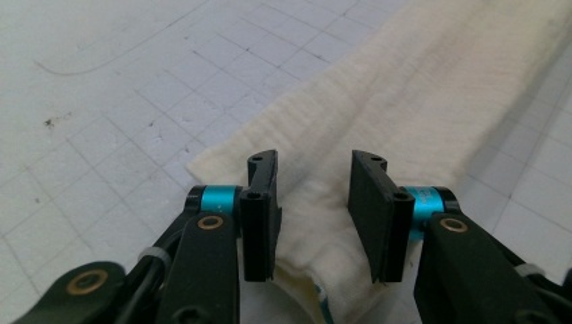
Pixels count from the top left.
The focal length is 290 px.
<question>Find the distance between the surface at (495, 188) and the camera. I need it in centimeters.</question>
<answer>It's roughly 11.6 cm from the lens.</answer>
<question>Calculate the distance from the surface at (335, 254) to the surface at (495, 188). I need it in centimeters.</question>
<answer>I get 7.7 cm.</answer>
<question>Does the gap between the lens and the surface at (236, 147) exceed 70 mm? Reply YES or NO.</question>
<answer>YES</answer>
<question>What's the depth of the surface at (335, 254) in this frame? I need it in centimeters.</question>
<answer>It's about 8.6 cm away.</answer>
